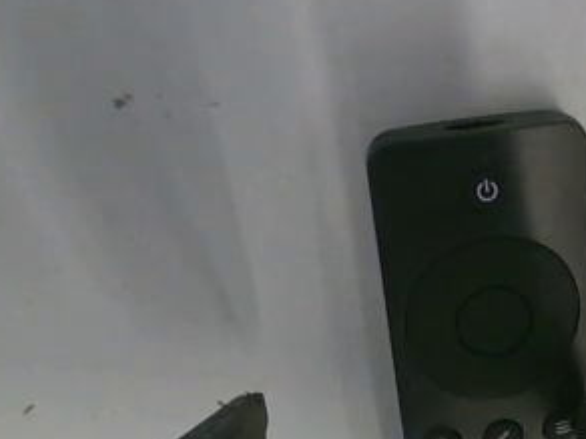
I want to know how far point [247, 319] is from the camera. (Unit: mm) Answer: 156 millimeters
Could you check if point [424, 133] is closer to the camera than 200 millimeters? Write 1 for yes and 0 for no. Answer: 1
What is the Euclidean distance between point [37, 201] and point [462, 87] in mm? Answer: 80 millimeters
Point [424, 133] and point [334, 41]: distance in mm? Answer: 23 millimeters
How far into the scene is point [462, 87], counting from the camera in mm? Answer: 135 millimeters
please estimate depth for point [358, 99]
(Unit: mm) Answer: 139 millimeters
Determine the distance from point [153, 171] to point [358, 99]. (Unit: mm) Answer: 39 millimeters
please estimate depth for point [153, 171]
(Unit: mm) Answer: 149 millimeters
